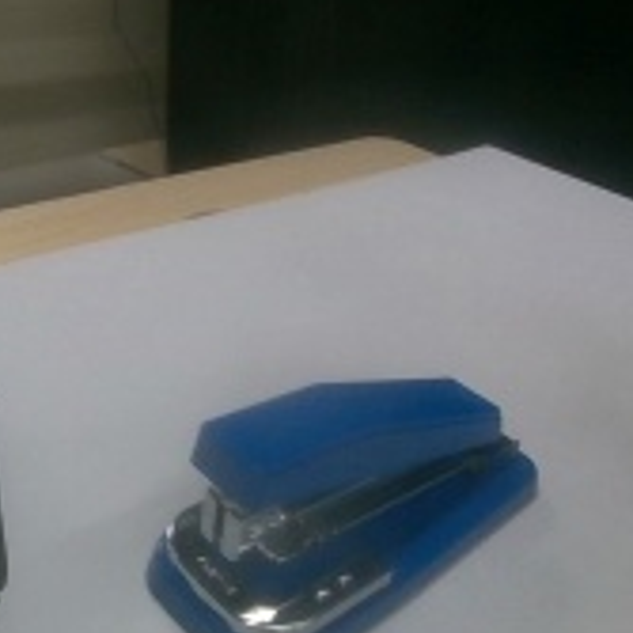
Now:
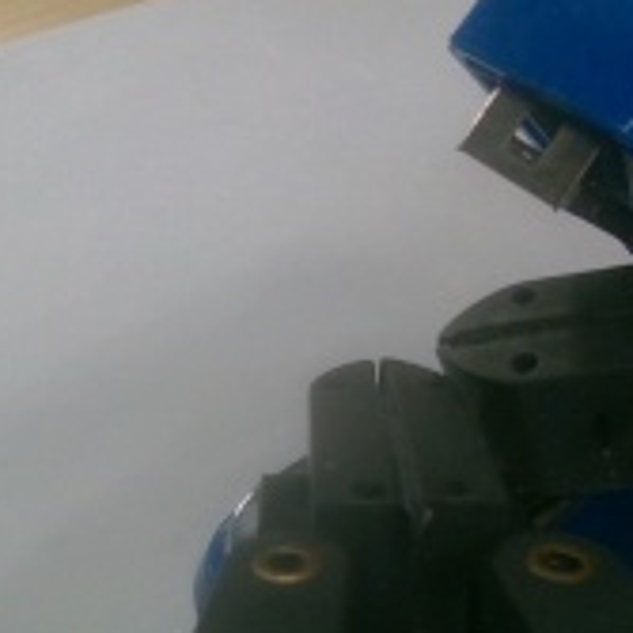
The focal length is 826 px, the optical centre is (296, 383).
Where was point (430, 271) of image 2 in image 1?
hidden
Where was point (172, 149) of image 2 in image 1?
[134, 332]
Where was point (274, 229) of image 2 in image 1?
[200, 383]
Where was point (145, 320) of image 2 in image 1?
[114, 433]
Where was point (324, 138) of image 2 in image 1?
[237, 328]
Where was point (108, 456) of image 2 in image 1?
[88, 507]
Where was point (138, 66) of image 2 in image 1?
[113, 279]
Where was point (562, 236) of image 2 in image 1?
hidden
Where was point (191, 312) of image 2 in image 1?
[143, 429]
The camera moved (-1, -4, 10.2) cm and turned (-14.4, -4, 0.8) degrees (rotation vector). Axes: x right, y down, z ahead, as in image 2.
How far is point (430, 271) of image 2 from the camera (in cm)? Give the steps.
Match in image 1: hidden, so can't triangulate
Depth: about 20.5 cm
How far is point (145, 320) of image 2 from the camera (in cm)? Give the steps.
Match in image 1: (114, 433)
Lens distortion: small
Without the rotation = (114, 433) rotated by (14.4, 4, -0.8) degrees = (171, 226)
Parallax in y = 226 - 320 = -94 px
Pixels from centre = 226 - 383 = -157 px
Depth = (focal length * move down - pixels from centre * move ahead) / parallax = (826 * (-4) - (-157) * 10.2) / (-94) = (-3304 - (-1601.4)) / (-94) = -1702.6 / (-94) = 18.1 cm
